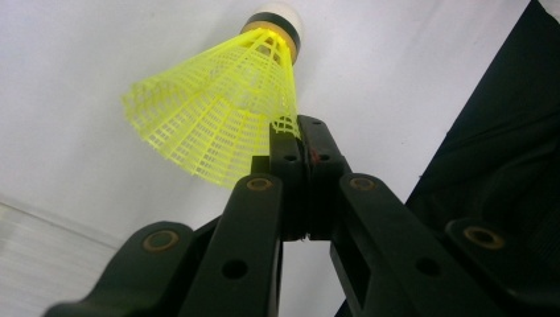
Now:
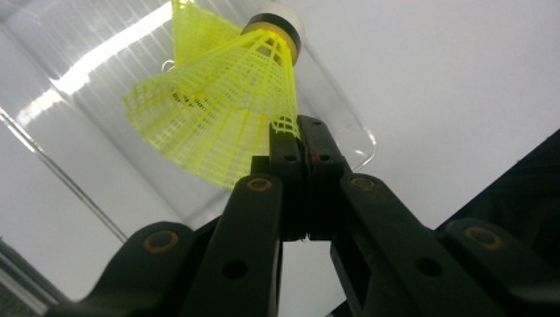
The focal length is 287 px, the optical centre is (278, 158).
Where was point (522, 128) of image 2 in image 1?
[411, 135]
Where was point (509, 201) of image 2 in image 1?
[441, 195]
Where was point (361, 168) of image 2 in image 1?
hidden
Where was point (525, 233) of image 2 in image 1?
hidden
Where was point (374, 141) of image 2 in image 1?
hidden
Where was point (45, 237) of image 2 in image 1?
out of view
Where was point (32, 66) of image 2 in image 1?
out of view
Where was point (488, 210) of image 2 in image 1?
[421, 216]
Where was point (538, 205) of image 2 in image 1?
[474, 190]
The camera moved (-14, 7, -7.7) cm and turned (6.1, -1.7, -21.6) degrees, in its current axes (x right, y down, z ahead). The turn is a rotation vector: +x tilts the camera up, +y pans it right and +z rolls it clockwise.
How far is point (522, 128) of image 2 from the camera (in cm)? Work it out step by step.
In image 1: (411, 135)
Lens distortion: small
With the camera's turn undone = (411, 135) rotated by (-6.1, 1.7, 21.6) degrees = (416, 218)
Disparity in x = 416 - 522 = -106 px
Pixels from centre = 416 - 278 = 138 px
Depth = (focal length * move right - pixels from centre * move ahead) / disparity = (287 * (-14) - 138 * (-7.7)) / (-106) = (-4018 - (-1062.6)) / (-106) = -2955.4 / (-106) = 27.9 cm
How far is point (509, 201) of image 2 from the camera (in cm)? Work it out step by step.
In image 1: (441, 195)
Lens distortion: small
With the camera's turn undone = (441, 195) rotated by (-6.1, 1.7, 21.6) degrees = (425, 289)
Disparity in y = 289 - 201 = 88 px
Pixels from centre = 289 - 158 = 131 px
Depth = (focal length * move down - pixels from centre * move ahead) / disparity = (287 * 7 - 131 * (-7.7)) / 88 = (2009 - (-1008.7)) / 88 = 3017.7 / 88 = 34.3 cm
